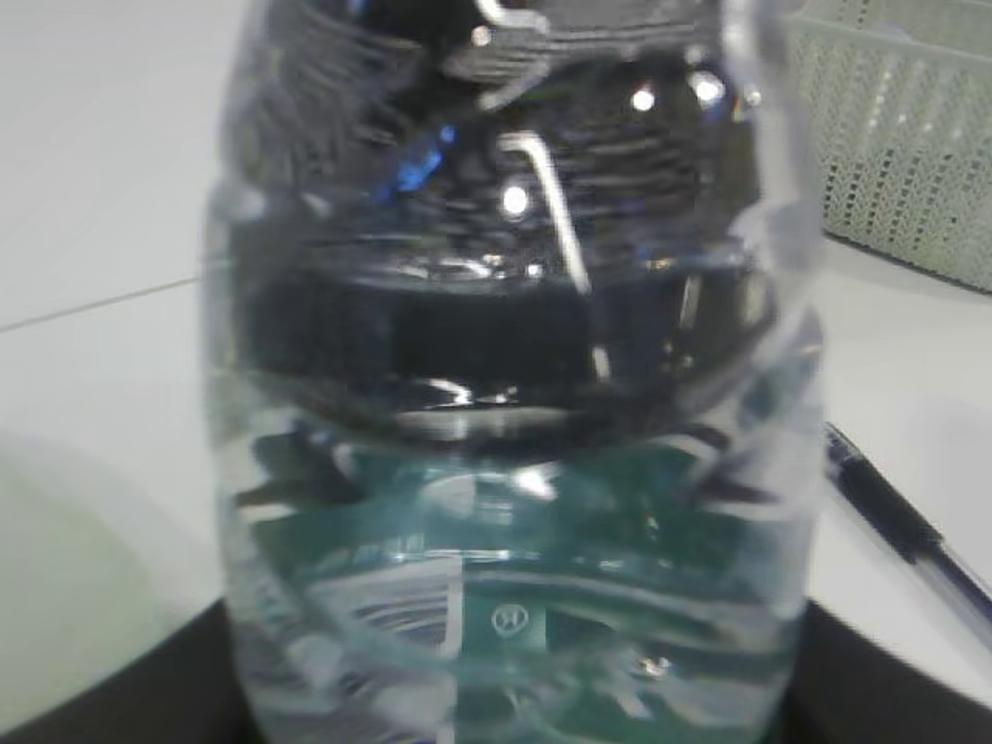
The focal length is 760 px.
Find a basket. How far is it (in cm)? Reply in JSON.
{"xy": [893, 73], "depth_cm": 31.3}
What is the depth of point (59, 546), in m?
0.188
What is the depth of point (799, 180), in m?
0.369
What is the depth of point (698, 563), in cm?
9.5
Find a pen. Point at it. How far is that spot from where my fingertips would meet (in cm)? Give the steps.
Where the fingertips would meet: pixel (512, 547), depth ≈ 12.0 cm
Pen: pixel (904, 527), depth ≈ 20.6 cm
Forward = object depth - fingertip depth = 20.6 - 12.0 = 8.6 cm
Right of the fingertips ≈ 10.7 cm
Down from the fingertips ≈ 1.7 cm
Total distance = √(forward² + right² + down²) = √(8.6² + 10.7² + 1.7²) = 13.8 cm
